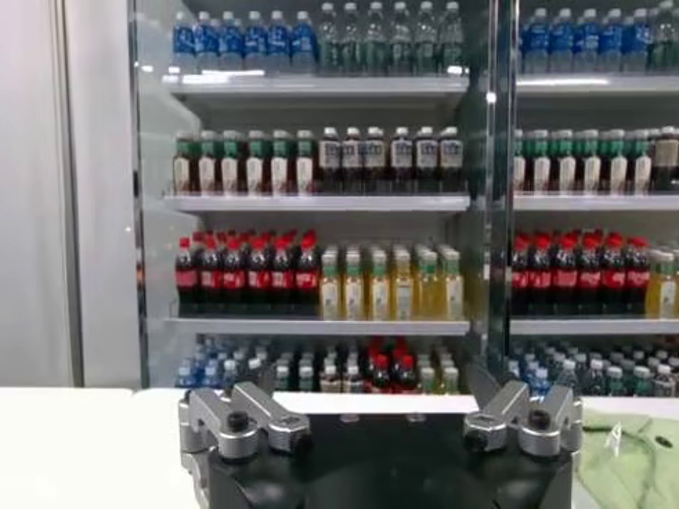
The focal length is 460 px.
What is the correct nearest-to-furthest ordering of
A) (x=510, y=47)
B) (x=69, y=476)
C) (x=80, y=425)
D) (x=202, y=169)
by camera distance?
(x=69, y=476), (x=80, y=425), (x=510, y=47), (x=202, y=169)

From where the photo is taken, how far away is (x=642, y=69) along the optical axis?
1.349 m

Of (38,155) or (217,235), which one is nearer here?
(217,235)

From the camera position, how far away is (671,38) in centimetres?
131.3

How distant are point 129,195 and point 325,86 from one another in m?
1.067

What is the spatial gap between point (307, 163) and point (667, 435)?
3.558 ft

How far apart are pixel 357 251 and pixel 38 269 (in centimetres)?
147.5

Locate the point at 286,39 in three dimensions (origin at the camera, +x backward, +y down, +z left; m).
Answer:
(-1.341, -0.632, 0.155)

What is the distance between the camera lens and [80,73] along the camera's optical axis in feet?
6.167

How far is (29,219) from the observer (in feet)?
6.383

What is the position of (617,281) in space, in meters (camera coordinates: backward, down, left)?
(-1.303, 0.079, -0.815)

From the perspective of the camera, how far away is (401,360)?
1.353 metres

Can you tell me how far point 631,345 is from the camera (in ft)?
5.002

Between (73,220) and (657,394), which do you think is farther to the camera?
(73,220)

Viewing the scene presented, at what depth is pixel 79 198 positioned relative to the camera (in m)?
1.929

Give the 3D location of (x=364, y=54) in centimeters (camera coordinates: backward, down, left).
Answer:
(-134.3, -59.0, -7.4)

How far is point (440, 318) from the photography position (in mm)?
1331

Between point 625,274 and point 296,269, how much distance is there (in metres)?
0.970

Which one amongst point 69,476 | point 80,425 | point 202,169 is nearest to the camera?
point 69,476

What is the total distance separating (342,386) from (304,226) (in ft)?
1.917

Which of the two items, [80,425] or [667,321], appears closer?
[80,425]

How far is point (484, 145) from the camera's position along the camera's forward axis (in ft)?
3.907

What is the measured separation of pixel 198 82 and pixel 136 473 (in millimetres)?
1139
